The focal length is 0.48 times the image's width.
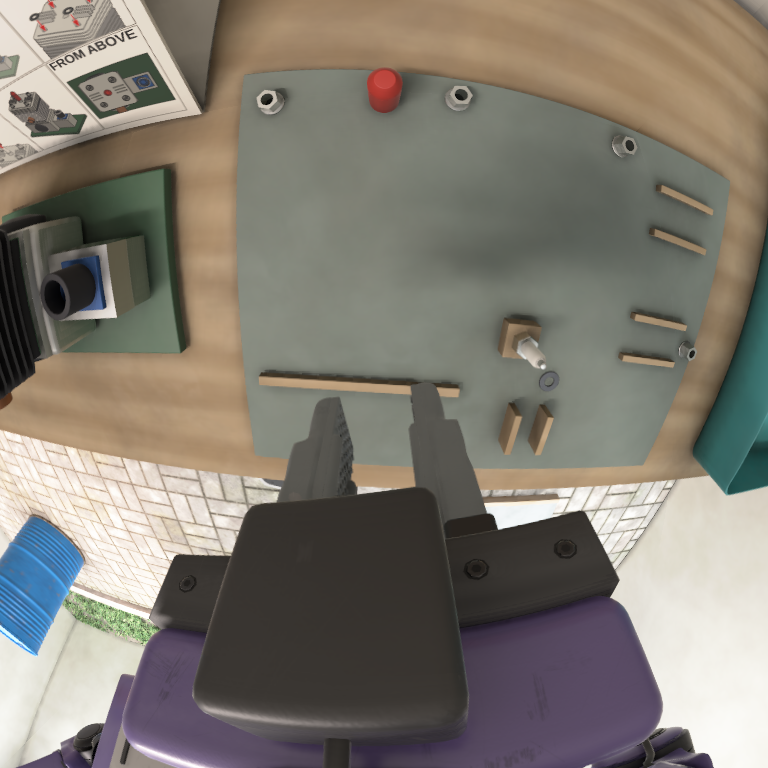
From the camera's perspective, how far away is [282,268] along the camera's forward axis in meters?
0.251

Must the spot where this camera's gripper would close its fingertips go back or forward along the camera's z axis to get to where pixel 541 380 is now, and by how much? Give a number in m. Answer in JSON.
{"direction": "forward", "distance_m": 0.135}

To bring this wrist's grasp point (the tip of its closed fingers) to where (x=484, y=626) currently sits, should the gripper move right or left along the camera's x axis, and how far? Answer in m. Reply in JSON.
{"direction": "right", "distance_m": 0.018}

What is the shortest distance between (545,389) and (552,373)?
1.6 cm

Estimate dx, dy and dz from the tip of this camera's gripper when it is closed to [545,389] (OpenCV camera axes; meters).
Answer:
(0.139, -0.010, 0.139)

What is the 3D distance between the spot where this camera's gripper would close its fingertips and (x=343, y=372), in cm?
13.8

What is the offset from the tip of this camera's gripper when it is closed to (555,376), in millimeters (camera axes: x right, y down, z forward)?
(146, -21, 134)

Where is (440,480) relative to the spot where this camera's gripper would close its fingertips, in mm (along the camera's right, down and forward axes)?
(17, 12, -60)

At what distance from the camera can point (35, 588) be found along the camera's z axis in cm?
134.3

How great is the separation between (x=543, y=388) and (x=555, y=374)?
1.6 centimetres

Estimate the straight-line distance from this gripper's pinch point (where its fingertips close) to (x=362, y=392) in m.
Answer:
0.143

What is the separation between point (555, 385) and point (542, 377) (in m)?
0.016

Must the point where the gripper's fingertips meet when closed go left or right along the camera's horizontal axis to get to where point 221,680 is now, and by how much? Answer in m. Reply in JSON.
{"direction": "left", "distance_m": 0.017}

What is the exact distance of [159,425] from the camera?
326 mm

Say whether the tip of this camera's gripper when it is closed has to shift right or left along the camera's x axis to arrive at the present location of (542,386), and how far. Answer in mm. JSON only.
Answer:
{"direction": "right", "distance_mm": 136}

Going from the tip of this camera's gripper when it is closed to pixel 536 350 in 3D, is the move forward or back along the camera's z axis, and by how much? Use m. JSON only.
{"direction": "forward", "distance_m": 0.079}

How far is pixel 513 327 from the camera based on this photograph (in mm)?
259

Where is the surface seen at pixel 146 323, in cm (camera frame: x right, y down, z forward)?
(-19.6, -5.0, 26.2)

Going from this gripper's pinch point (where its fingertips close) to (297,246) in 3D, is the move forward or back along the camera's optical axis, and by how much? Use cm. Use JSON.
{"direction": "forward", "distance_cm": 8.6}

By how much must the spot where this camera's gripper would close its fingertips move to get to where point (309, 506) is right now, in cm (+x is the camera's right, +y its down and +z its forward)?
(-1.0, 0.4, -10.4)
